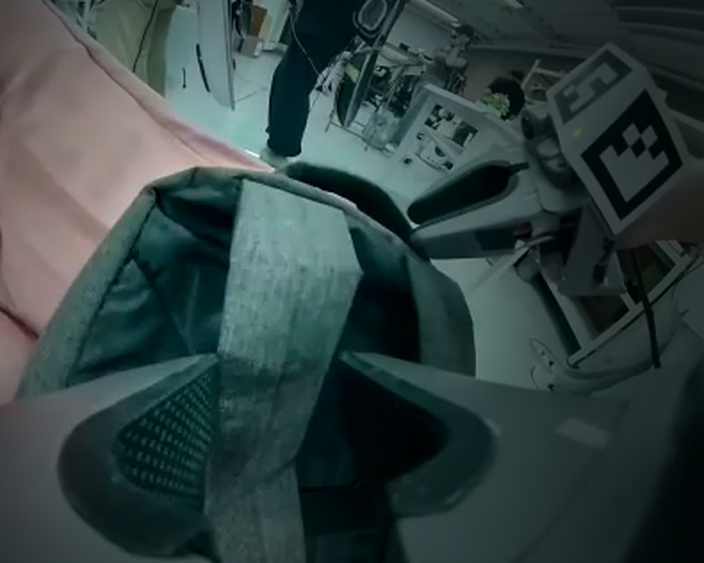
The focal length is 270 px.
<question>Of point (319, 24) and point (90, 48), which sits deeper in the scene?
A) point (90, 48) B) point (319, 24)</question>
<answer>B</answer>
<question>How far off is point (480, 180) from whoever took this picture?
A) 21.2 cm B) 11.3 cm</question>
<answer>A</answer>
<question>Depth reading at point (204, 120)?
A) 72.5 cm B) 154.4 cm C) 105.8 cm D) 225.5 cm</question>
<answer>B</answer>
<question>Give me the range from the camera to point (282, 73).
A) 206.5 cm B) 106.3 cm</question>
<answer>B</answer>
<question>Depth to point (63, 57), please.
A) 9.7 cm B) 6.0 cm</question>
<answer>A</answer>
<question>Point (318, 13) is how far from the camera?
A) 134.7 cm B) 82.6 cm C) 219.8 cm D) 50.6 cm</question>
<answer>B</answer>
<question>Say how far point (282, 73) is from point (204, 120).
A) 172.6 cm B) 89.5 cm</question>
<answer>B</answer>
